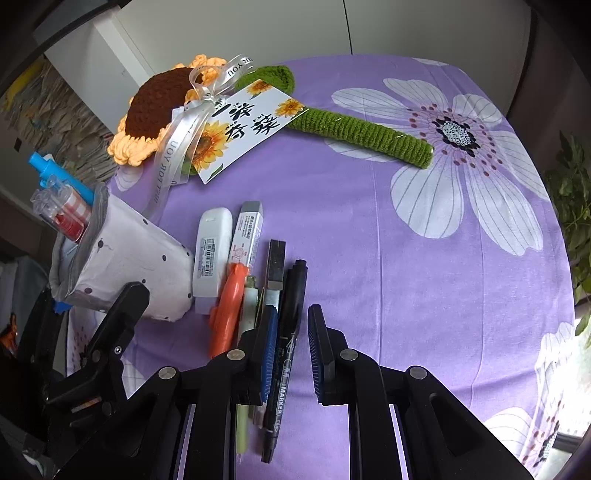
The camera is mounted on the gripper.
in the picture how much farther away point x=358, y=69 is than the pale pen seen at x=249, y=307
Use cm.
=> 9cm
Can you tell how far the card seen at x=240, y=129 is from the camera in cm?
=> 18cm
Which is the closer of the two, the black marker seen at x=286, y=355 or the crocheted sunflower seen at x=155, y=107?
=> the black marker
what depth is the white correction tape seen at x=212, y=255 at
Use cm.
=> 15cm
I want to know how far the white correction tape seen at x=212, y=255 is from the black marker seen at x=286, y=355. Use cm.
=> 8cm
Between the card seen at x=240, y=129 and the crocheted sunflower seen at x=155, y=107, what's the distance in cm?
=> 14cm
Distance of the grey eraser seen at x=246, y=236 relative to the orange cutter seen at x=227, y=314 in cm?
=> 5cm
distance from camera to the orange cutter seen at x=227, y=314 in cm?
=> 13cm
